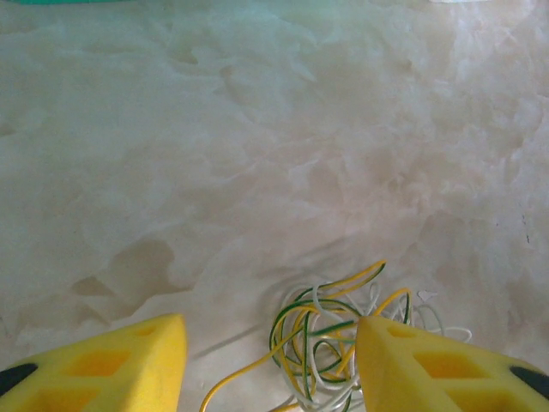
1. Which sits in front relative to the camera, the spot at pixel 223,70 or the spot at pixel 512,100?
the spot at pixel 223,70
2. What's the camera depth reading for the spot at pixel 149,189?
0.148m
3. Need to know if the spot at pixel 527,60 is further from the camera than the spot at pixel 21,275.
yes
